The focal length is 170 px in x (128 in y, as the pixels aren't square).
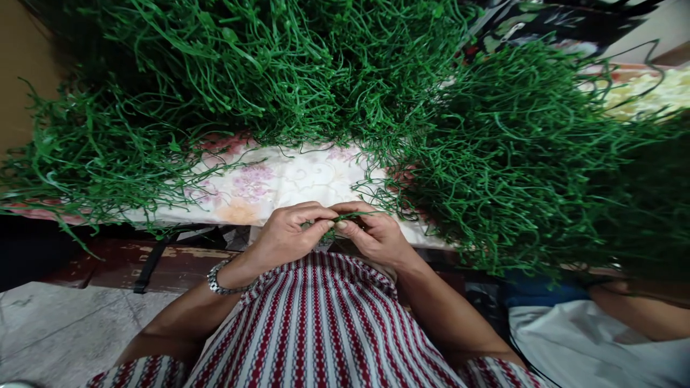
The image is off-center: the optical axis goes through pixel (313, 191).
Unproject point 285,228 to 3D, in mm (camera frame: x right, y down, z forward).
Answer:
(-27, 48, 166)

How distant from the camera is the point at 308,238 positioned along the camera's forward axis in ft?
0.56

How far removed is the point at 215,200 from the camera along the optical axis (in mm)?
284

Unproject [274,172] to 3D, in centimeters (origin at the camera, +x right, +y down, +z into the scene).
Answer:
(-6.9, -4.3, 30.3)

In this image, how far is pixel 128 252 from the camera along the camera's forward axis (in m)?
0.53

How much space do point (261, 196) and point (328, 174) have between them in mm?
125

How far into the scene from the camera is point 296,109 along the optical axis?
0.17 m

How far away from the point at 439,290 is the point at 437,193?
6.38 inches

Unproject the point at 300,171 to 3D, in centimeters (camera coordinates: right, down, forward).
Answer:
(-2.3, -4.6, 30.6)

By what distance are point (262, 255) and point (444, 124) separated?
0.40 meters

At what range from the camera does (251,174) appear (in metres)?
0.30

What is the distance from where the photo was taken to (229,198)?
0.934 feet

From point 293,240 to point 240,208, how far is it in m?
0.15

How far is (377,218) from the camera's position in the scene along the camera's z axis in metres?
0.19

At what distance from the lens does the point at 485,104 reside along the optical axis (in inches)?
10.04

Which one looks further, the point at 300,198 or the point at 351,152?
the point at 351,152

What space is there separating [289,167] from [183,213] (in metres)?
0.20

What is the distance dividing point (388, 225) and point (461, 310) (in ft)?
0.57

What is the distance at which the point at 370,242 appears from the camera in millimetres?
188
